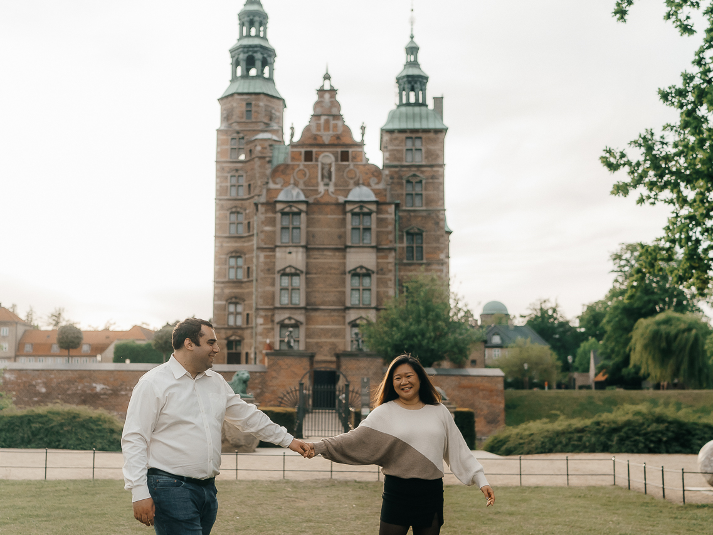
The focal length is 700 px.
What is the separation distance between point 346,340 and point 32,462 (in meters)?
18.9

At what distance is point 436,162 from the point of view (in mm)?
35945

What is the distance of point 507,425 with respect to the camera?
91.2ft

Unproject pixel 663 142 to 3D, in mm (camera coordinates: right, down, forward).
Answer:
(6466, -2627, 14720)

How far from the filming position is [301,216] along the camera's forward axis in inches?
1316

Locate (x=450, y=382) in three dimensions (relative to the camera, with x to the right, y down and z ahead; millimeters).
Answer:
(3662, 4465, 27276)

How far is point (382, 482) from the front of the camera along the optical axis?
12545 mm

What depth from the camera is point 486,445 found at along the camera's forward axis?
69.8 ft

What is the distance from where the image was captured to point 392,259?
110 ft

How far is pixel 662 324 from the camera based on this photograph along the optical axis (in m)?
36.8

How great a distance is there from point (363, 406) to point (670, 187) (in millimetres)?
14919

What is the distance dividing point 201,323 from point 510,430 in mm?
18283

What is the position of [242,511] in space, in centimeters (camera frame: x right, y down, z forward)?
(-158, 337, 970)

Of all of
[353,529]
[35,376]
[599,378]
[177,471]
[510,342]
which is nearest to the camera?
[177,471]

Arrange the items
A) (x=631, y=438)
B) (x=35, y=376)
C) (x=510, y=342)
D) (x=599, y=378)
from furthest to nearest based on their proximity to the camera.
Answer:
(x=510, y=342) > (x=599, y=378) > (x=35, y=376) > (x=631, y=438)

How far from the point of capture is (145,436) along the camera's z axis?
414 cm

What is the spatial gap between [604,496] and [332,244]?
76.9 feet

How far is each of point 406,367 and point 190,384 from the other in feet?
4.73

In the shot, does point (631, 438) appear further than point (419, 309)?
No

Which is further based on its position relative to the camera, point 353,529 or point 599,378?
point 599,378

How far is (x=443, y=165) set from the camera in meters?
35.9

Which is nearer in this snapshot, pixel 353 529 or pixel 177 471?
pixel 177 471

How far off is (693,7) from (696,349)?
25358 millimetres
